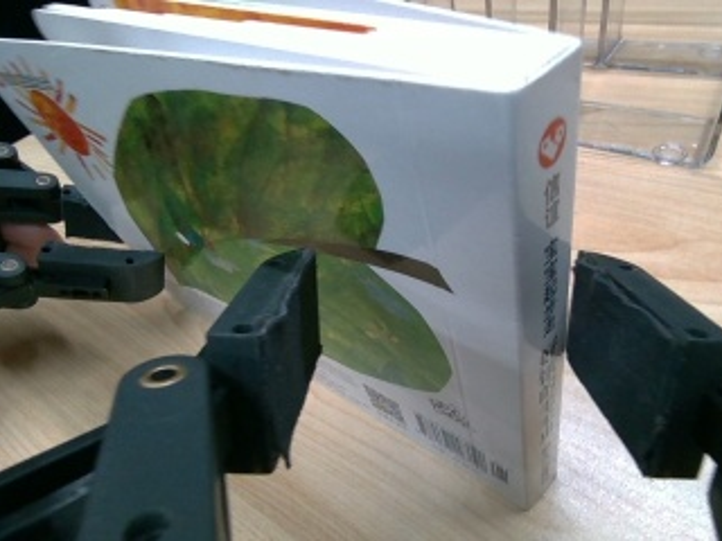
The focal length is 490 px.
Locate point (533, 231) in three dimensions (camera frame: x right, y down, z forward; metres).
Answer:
(0.026, -0.006, 0.072)

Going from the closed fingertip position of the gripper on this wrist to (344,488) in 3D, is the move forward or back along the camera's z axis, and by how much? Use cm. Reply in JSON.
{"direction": "forward", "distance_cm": 4.8}

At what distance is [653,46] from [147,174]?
13.36 inches

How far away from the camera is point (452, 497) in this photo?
0.484 feet

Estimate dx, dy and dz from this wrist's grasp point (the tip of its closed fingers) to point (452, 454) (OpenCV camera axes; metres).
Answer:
(0.010, 0.049, 0.039)

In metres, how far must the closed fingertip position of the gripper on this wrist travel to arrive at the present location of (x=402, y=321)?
0.01

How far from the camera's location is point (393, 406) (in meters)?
0.16

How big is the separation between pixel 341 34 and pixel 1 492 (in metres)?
0.08

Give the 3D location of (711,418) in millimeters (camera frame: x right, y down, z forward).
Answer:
(51, 22, 66)

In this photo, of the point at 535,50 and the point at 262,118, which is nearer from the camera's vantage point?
the point at 535,50

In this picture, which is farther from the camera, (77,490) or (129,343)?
(129,343)

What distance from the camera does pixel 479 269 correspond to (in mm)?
79

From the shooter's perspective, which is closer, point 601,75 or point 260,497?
point 260,497

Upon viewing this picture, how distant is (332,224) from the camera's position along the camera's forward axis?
9.8cm

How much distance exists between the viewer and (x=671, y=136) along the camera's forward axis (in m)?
0.24

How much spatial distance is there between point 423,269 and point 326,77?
0.04 meters

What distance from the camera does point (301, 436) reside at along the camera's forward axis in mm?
176

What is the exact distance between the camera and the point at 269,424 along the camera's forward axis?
2.91 inches

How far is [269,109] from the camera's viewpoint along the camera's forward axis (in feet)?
0.29

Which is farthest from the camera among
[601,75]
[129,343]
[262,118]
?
[601,75]

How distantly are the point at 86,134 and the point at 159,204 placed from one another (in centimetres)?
3.0

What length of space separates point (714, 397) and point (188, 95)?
106mm

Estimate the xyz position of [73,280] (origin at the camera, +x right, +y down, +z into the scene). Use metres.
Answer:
(-0.106, 0.004, 0.189)

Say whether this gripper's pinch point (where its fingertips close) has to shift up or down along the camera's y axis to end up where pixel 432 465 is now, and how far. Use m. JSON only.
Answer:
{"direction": "down", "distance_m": 0.054}

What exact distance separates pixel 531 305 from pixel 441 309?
18 mm

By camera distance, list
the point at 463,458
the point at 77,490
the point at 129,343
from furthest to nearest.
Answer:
the point at 129,343 → the point at 463,458 → the point at 77,490

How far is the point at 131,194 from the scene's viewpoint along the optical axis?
17.6cm
